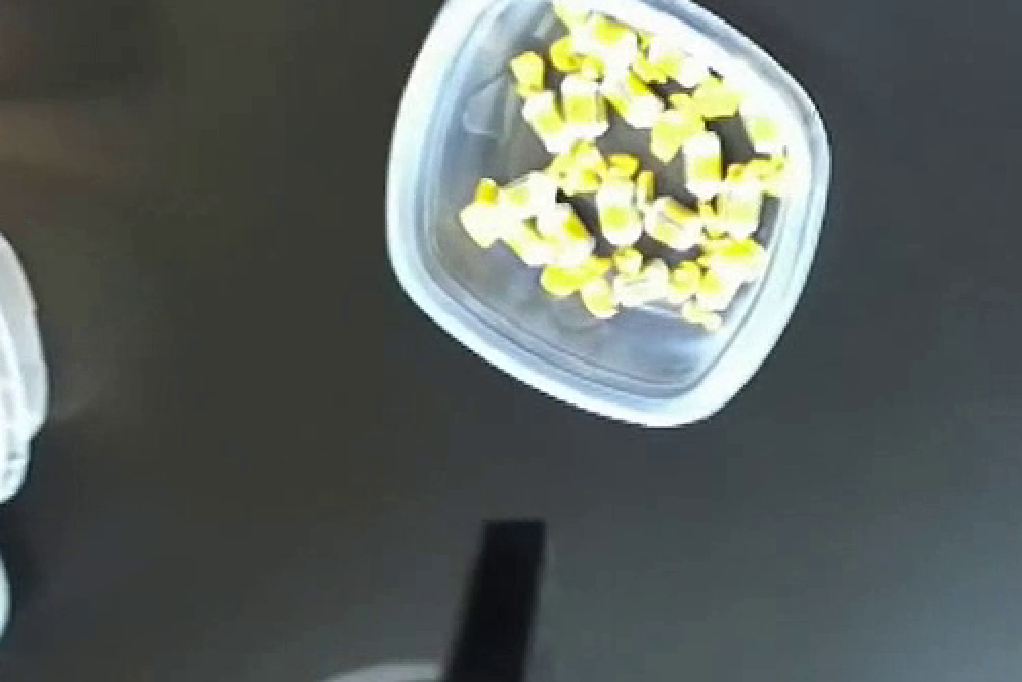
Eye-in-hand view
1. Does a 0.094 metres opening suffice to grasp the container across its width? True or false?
false
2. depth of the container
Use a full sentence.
The distance from the camera to the container is 0.684 metres.
